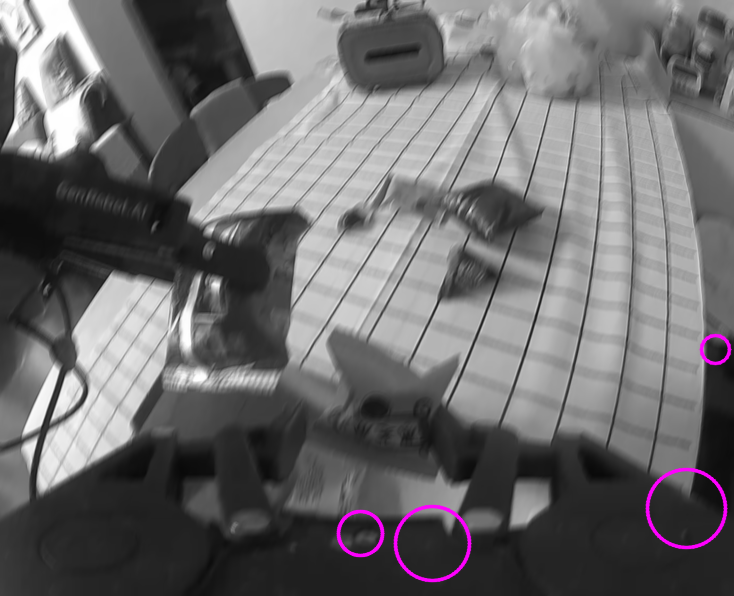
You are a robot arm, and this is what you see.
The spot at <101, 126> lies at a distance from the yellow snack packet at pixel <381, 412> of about 221 centimeters.
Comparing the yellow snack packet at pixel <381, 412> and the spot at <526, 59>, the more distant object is the spot at <526, 59>.
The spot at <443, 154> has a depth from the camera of 51 centimeters.
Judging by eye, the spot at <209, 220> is 54 centimeters from the camera.
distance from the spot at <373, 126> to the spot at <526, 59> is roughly 29 centimeters
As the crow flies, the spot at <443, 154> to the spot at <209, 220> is 35 centimeters.
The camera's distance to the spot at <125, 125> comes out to 162 centimeters.
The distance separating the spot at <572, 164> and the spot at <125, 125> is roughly 205 centimeters.
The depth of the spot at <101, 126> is 156 centimeters.
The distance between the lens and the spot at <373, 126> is 60 centimeters.
